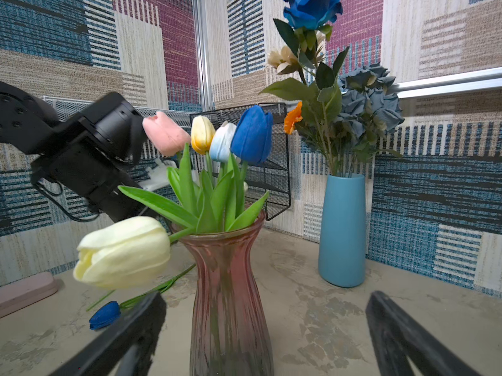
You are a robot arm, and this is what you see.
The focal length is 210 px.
**Question:** Sliding a ruler held flat across the picture from its bottom edge upward, which of the blue tulip at (251, 143) or the tall blue vase does the ruler reach first?
(A) the tall blue vase
(B) the blue tulip
**Answer:** (A) the tall blue vase

**Question:** If the blue tulip at (251, 143) is handed over to where the tall blue vase sits, which way does it travel in the image, right or left?
(A) left
(B) right
**Answer:** (B) right

**Question:** Pushing the tall blue vase over toward the blue tulip at (251, 143): right or left, camera view?
(A) right
(B) left
**Answer:** (B) left

**Question:** Towing the tall blue vase and the yellow tulip at (203, 129) away from the lens together, is the tall blue vase the trailing one?
(A) yes
(B) no
**Answer:** (B) no

**Question:** Should a hand pushing the pink tulip at (167, 135) toward the gripper rest on its right side, camera's view?
(A) yes
(B) no
**Answer:** (B) no

**Question:** Claim one: the cream tulip at (125, 251) sits left of the yellow tulip at (203, 129). Claim two: the cream tulip at (125, 251) sits right of the yellow tulip at (203, 129). Which claim is true, the second claim or the first claim?
(A) the first claim
(B) the second claim
**Answer:** (A) the first claim

